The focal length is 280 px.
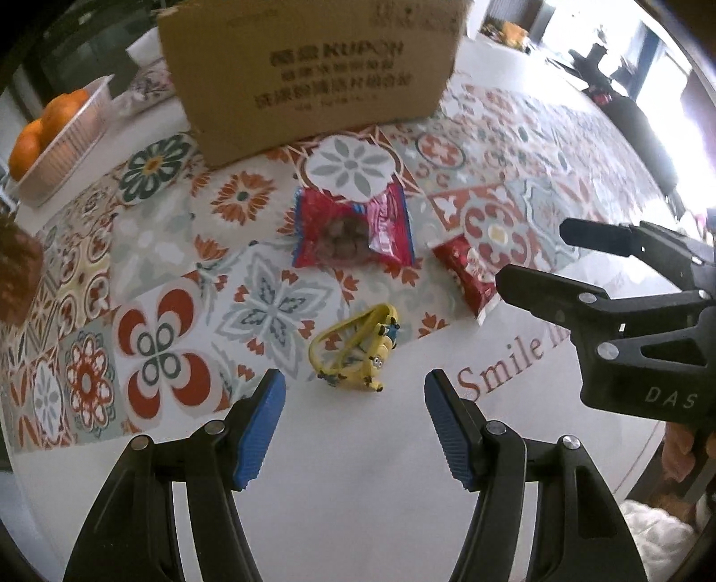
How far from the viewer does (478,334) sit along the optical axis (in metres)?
0.18

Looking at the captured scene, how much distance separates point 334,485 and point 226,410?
0.08 m

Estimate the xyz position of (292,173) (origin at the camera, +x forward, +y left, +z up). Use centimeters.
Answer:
(20.3, 5.1, 10.6)

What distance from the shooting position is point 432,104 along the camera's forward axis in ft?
0.71

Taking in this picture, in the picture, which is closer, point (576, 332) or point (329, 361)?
point (576, 332)

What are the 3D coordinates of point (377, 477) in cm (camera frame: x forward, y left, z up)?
(14.7, -1.4, -10.8)

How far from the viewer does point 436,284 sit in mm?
186

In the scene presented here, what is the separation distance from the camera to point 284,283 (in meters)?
0.18

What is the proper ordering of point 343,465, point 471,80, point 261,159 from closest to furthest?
point 343,465 → point 261,159 → point 471,80

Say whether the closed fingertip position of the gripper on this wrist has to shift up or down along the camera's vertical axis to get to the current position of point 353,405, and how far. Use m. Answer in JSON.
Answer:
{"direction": "down", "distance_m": 0.027}

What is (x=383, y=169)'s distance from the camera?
21.2cm

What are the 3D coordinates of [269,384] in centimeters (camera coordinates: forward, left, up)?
(10.4, 3.4, -3.2)

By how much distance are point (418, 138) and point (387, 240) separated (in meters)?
0.14

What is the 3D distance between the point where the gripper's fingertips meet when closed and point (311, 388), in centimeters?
4.3

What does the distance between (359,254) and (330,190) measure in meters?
0.07

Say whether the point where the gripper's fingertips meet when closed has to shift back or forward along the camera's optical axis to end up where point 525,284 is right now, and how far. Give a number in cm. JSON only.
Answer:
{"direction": "back", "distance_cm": 3.2}

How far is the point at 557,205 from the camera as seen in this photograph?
226 millimetres

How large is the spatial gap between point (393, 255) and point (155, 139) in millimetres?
307

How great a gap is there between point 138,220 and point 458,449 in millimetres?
281

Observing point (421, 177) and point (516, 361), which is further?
point (421, 177)

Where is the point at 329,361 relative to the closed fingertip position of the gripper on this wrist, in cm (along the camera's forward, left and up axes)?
(3.5, 1.5, 0.0)

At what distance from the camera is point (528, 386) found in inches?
6.69

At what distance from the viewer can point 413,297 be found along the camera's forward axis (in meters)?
0.18

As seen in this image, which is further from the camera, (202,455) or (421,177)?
(421,177)

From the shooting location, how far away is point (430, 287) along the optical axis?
0.606 ft

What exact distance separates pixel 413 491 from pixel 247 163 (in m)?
0.28

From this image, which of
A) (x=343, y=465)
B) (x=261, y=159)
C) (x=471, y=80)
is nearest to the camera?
(x=343, y=465)
